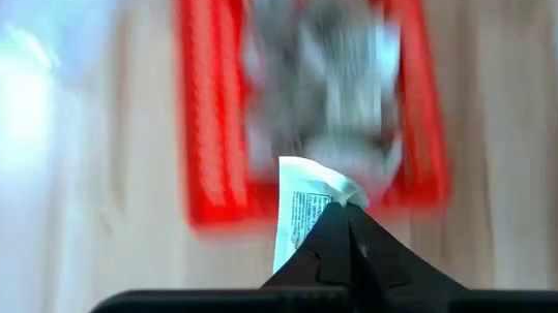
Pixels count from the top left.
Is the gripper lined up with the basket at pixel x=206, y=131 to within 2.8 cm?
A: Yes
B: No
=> B
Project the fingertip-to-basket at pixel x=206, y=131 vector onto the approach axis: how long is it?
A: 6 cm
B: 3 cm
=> A
